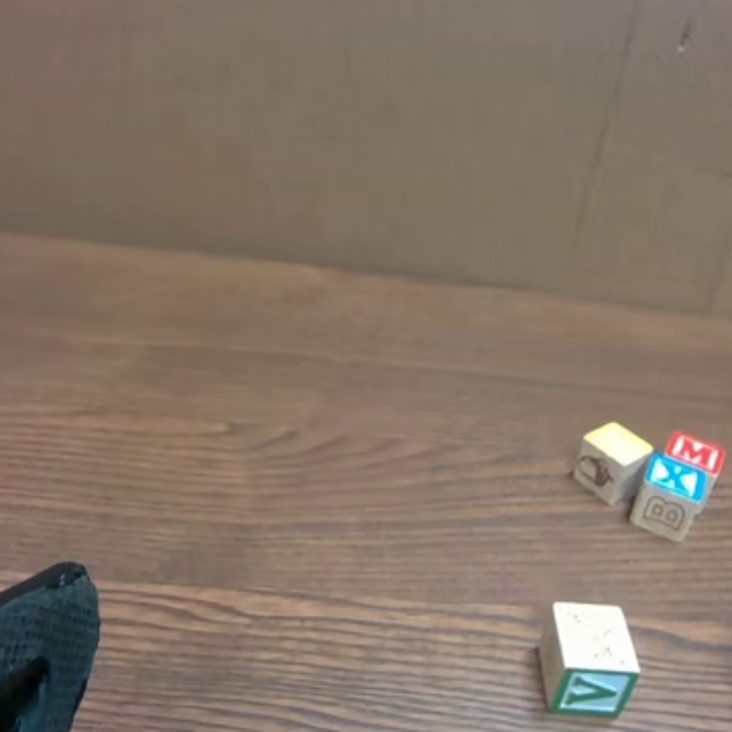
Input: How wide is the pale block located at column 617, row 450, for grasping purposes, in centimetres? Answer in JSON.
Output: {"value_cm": 3.4}
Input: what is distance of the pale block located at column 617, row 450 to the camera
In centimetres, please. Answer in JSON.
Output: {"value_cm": 36.7}
